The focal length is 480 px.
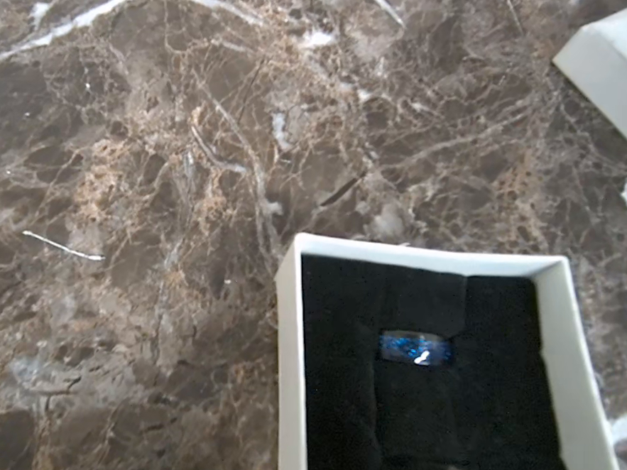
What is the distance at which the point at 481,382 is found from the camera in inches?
5.34

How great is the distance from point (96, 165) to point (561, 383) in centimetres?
14.7

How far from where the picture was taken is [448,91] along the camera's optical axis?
8.16 inches

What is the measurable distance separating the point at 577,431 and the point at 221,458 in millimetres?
87

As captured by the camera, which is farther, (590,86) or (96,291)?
(590,86)

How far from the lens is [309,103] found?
0.188 m

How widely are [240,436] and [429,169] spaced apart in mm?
112

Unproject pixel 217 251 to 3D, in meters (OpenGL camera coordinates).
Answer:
(-0.032, -0.005, -0.155)

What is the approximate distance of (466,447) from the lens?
0.129 m

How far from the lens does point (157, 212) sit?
15.4 centimetres

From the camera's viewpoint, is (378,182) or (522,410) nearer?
(522,410)

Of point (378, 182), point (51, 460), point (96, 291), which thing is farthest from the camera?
point (378, 182)

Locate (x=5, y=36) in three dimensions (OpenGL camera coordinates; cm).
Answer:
(-12.1, 7.4, -16.6)

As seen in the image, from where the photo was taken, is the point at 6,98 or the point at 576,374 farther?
the point at 6,98

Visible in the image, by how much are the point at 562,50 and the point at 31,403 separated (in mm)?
234

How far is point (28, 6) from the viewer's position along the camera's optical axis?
0.174 m

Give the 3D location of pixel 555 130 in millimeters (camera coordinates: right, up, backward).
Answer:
(89, 38, -212)

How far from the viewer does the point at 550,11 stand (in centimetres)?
24.1

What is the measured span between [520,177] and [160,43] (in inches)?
5.69

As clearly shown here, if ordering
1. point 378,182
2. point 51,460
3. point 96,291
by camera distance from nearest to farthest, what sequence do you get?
point 51,460 → point 96,291 → point 378,182

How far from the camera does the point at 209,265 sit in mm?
152

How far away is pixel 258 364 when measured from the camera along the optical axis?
0.473 feet

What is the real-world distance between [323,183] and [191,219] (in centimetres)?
4.9
